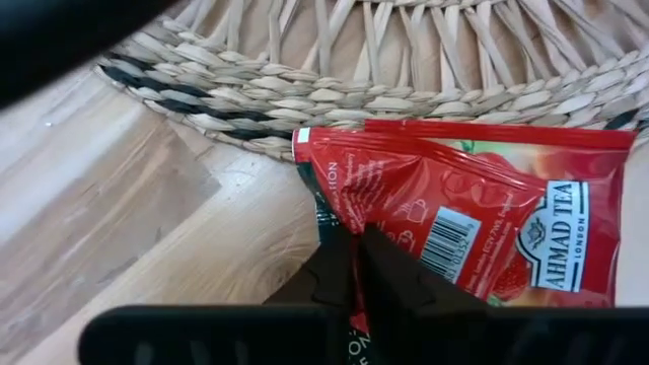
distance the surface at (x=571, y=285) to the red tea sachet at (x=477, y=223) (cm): 3.4
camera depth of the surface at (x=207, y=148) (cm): 9.7
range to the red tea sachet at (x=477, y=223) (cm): 10.2
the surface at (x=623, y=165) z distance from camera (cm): 10.0
